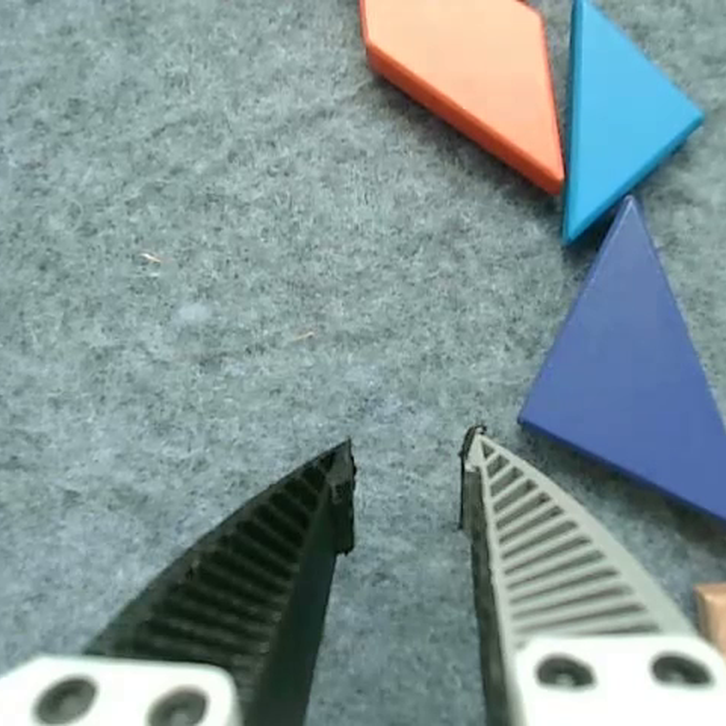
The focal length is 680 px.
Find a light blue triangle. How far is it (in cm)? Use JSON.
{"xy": [634, 117], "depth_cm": 12.8}
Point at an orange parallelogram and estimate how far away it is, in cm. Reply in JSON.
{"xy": [469, 59], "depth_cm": 13.3}
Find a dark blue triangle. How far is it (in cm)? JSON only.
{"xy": [620, 392], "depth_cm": 12.4}
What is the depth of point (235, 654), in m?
0.08
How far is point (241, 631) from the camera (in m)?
0.09
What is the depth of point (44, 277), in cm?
15.2
